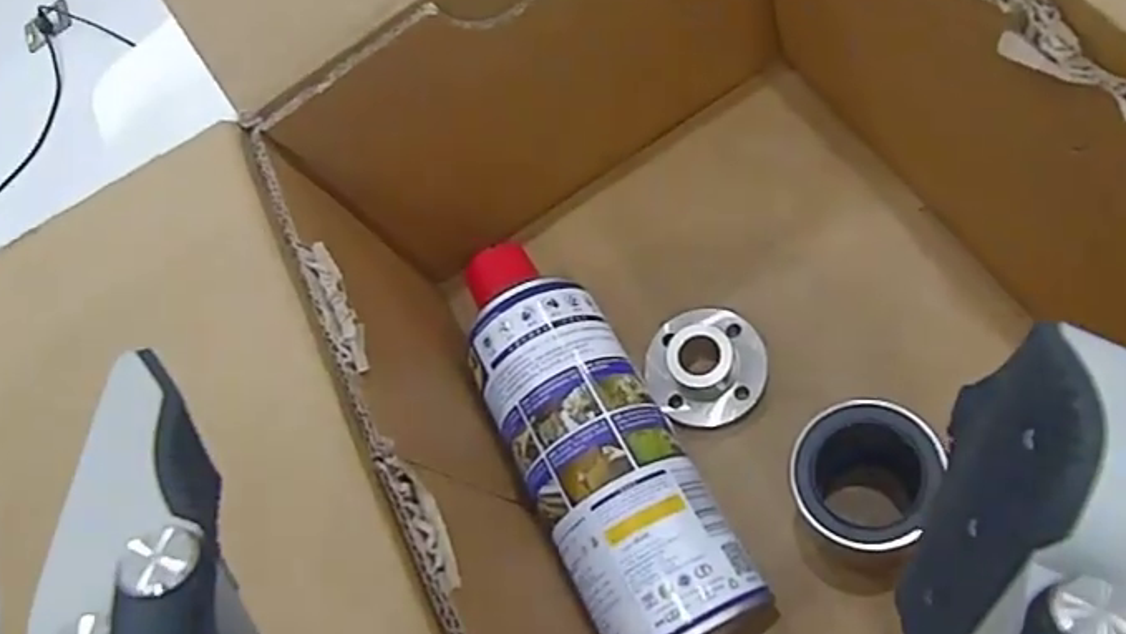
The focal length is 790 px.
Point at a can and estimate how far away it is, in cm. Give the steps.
Pixel: (612, 485)
Edge pixels: (526, 495), (664, 413)
Apparent span = sqrt((664 - 526)**2 + (495 - 413)**2) = 161 px
Real span ~ 6.4 cm
Distance = focal length * real span / apparent span = 790 * 6.4 / 161 = 31.4 cm
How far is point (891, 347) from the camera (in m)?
0.345
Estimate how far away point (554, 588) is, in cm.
29.2
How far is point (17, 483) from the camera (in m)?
0.245
